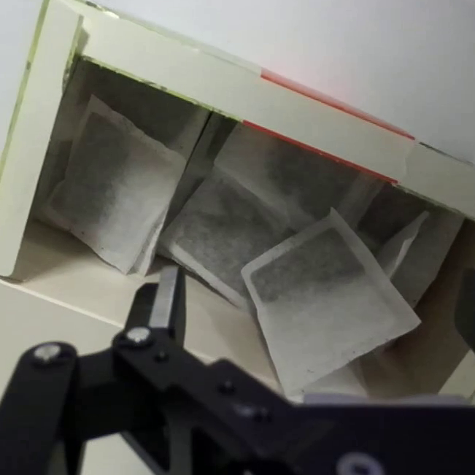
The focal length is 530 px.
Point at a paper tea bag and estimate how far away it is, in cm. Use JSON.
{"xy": [333, 309], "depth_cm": 25.4}
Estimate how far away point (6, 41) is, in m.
0.337
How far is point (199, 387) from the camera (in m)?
0.092
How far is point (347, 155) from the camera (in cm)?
21.6
